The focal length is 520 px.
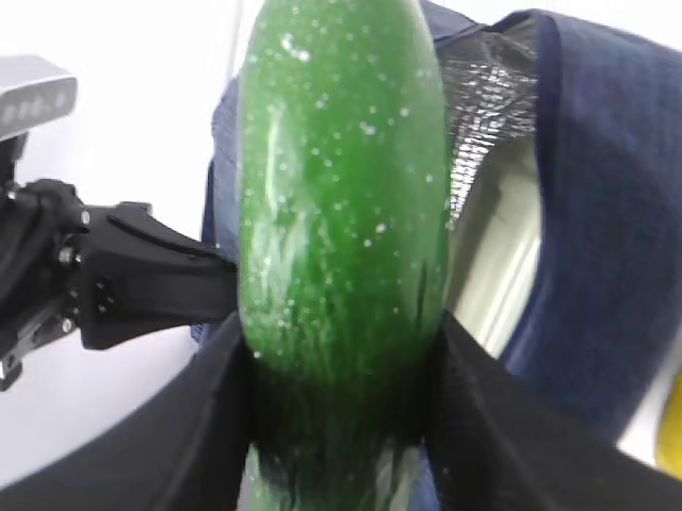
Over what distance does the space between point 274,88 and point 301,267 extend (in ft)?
0.090

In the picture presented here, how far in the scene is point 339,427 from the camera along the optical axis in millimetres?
92

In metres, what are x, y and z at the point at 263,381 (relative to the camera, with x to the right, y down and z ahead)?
(-0.014, 0.026, 0.095)

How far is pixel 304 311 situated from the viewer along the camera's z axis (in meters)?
0.085

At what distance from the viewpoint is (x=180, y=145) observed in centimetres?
66.9

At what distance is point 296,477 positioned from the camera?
0.098 metres

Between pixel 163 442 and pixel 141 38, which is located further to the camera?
pixel 141 38

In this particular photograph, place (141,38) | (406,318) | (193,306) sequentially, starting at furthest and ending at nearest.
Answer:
(141,38), (193,306), (406,318)

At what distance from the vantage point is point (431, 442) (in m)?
0.107

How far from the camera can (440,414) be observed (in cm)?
9.8

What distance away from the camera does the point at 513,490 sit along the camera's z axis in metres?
0.062

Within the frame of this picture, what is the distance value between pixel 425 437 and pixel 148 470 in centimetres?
6.4

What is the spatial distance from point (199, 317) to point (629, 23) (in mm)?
255

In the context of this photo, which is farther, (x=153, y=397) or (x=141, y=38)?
(x=141, y=38)

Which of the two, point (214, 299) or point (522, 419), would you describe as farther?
point (214, 299)

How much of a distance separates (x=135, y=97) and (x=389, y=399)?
61.4cm

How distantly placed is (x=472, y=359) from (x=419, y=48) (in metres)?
0.053

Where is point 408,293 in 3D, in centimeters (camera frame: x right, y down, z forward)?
(1.1, 0.9, 8.6)

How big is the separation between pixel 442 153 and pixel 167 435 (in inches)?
2.31

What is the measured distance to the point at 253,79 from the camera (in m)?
0.081

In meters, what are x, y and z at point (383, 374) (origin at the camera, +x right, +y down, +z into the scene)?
(0.007, 0.024, 0.090)

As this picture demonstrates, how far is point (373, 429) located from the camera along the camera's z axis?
94 millimetres

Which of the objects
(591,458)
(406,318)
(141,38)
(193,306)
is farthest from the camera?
(141,38)
